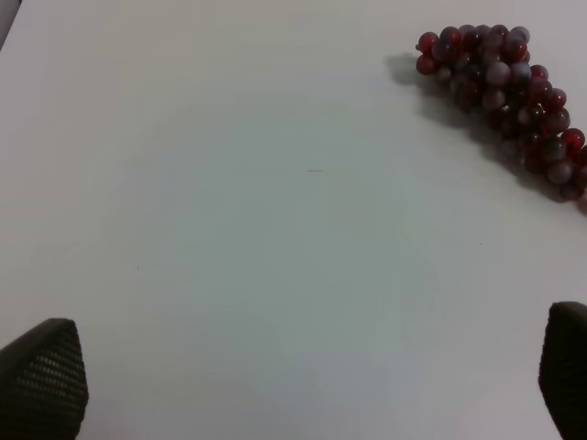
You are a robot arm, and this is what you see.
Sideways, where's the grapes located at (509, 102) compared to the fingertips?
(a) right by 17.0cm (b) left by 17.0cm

a

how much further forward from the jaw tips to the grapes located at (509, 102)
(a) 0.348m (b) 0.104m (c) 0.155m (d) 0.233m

a

